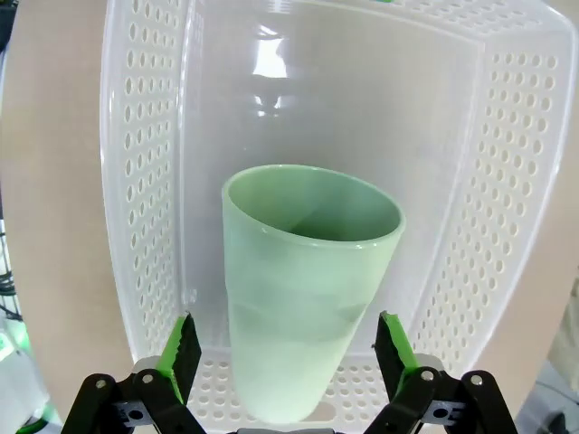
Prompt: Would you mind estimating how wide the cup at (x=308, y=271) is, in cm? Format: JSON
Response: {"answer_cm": 7}

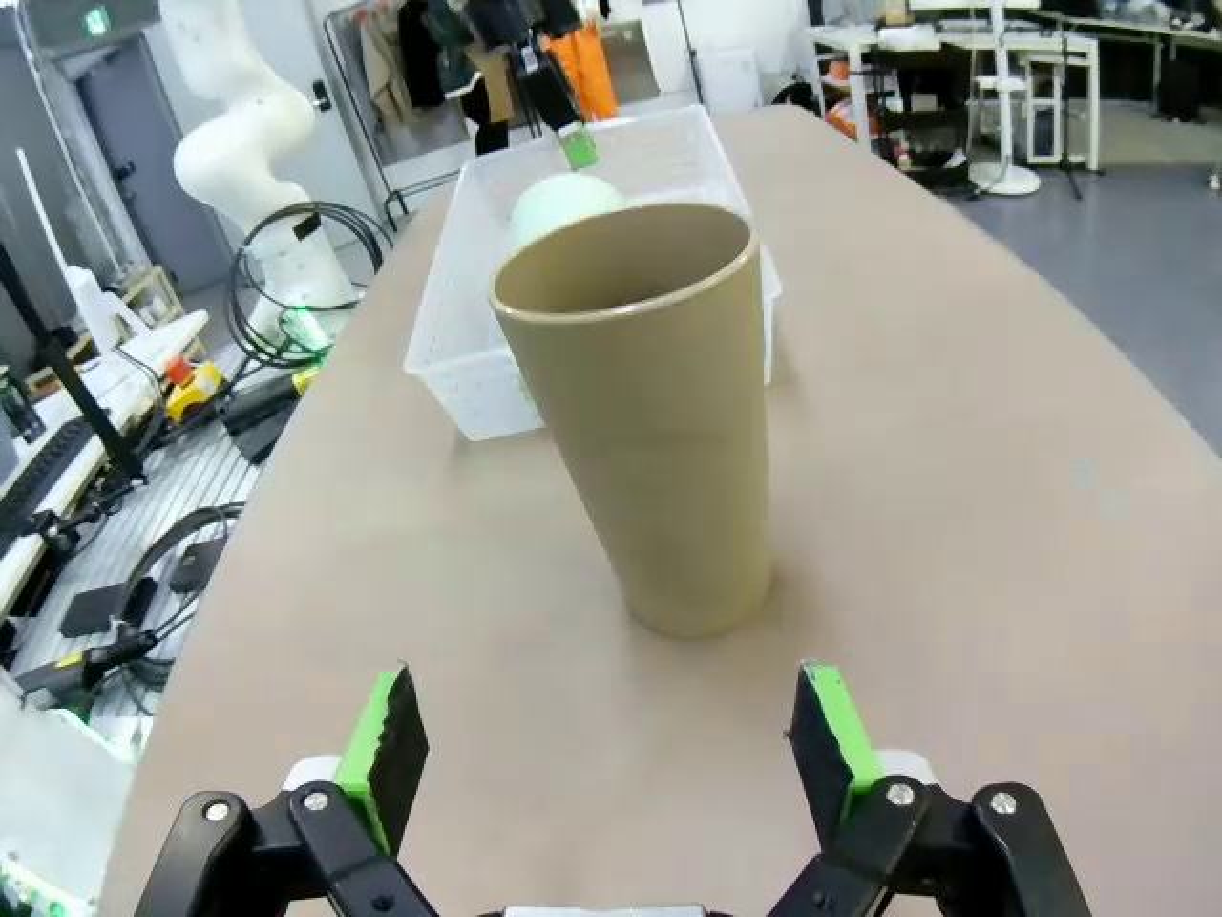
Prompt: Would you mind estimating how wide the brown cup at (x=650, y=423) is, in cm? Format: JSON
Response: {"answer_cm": 7}

